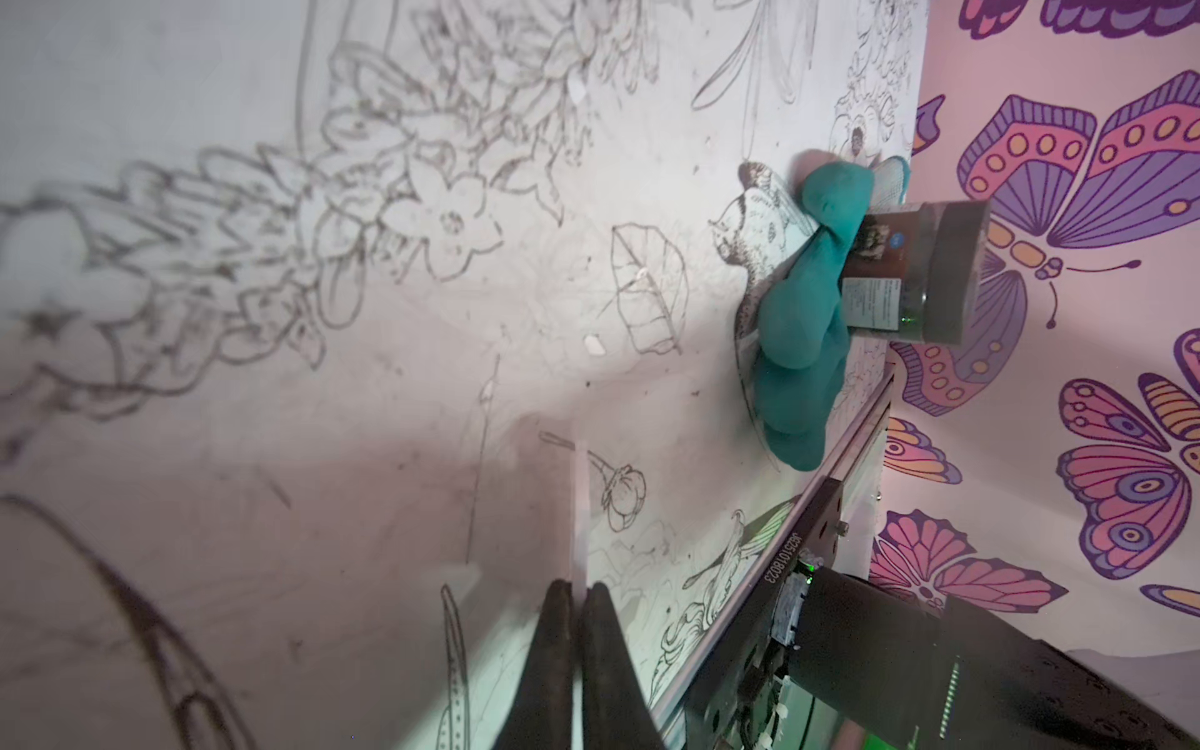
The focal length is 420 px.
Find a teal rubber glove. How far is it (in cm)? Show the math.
Position in the image: (802, 329)
Edge pixels: (783, 461), (829, 163)
Size in pixels = √((829 - 783)² + (461 - 163)²) = 302 px
Actual size ≈ 12.6 cm
Distance from the camera = focal length × actual size / size in pixels = 420 × 12.6 / 302 = 17.5 cm
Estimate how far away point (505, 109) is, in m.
0.083
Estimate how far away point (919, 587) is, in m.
0.481
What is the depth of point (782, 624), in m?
0.224
